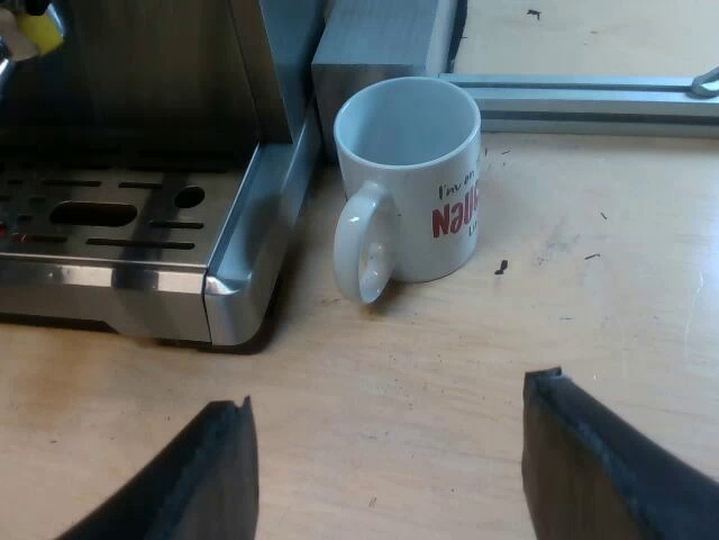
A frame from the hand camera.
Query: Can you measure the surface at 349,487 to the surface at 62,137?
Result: Approx. 0.307 m.
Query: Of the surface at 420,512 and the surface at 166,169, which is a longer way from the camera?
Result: The surface at 166,169.
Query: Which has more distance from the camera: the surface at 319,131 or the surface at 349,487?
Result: The surface at 319,131.
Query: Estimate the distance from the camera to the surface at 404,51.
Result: Approx. 0.451 m.
